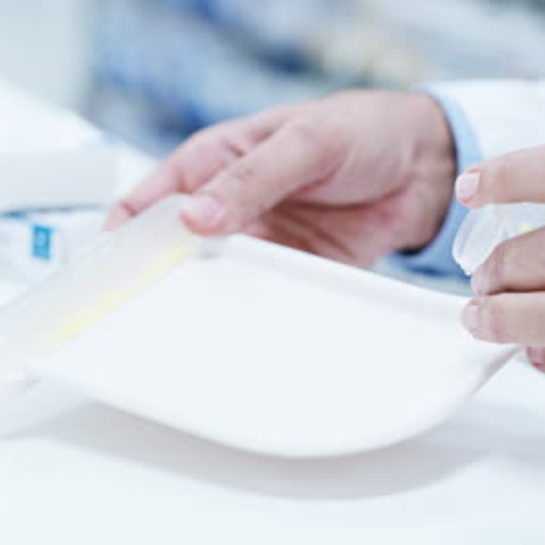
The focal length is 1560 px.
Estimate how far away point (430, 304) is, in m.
0.586
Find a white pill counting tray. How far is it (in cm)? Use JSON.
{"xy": [236, 341], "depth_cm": 57.3}
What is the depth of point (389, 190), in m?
0.720
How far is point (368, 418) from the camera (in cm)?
53.5
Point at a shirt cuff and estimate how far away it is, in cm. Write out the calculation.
Pixel: (457, 211)
Edges: (432, 273), (459, 106)
Span in pixels = sqrt((459 - 432)^2 + (273 - 106)^2) = 169 px
Actual span: about 7.9 cm
Distance = focal length * actual span / span in pixels = 1560 * 7.9 / 169 = 72.9 cm
